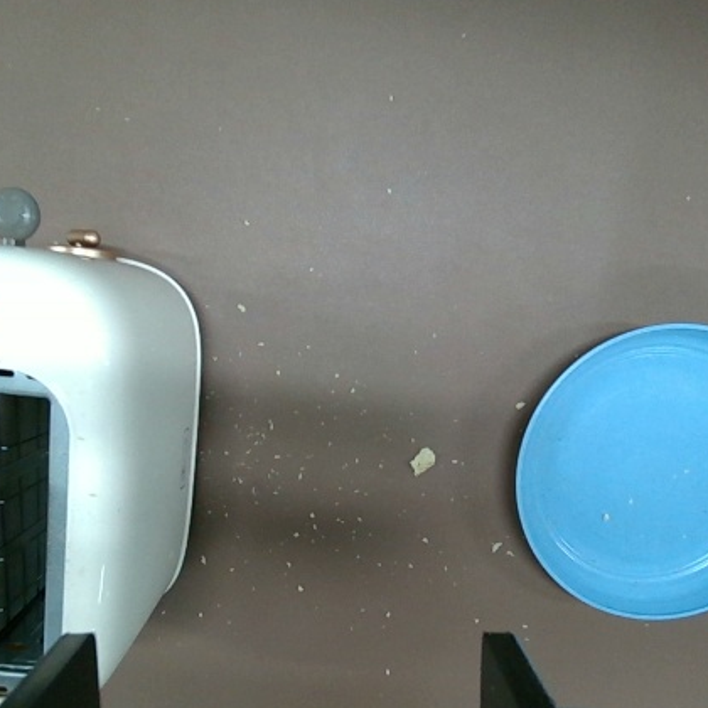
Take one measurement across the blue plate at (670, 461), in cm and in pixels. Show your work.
Physical size ≈ 20.0 cm
Opposite edges: (667, 326), (667, 617)
Size in the image = 617 − 326 = 291 px
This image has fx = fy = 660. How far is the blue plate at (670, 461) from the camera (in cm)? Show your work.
Depth = focal length × physical size ÷ size in the image = 660 × 20.0 ÷ 291 = 45.4 cm
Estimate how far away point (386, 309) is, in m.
0.431
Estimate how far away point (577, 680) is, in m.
0.471
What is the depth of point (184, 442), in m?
0.398
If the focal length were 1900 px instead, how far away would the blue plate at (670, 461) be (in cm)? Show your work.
Depth = focal length × physical size ÷ size in the image = 1900 × 20.0 ÷ 291 = 130.6 cm
